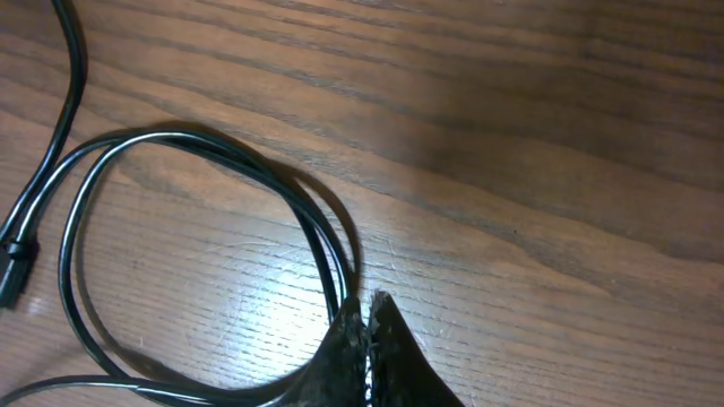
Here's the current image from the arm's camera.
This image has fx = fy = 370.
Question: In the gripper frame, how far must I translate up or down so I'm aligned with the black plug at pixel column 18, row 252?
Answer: Down by 22 millimetres.

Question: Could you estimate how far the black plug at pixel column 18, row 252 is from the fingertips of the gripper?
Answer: About 177 millimetres.

